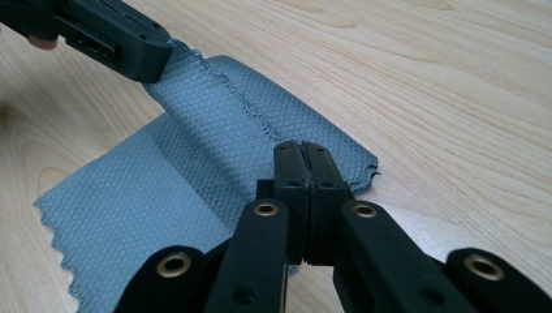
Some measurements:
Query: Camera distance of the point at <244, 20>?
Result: 23.3 centimeters
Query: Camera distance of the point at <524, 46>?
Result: 19.0 centimeters
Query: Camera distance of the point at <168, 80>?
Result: 13.8 centimeters
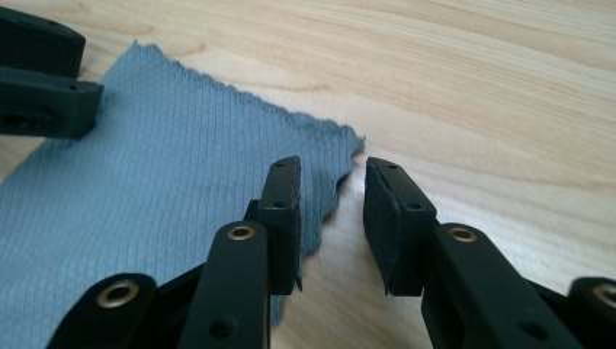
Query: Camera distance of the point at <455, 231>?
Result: 6.9 centimeters
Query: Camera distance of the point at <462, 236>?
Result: 6.9 centimeters
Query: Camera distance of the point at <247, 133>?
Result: 12.9 centimeters
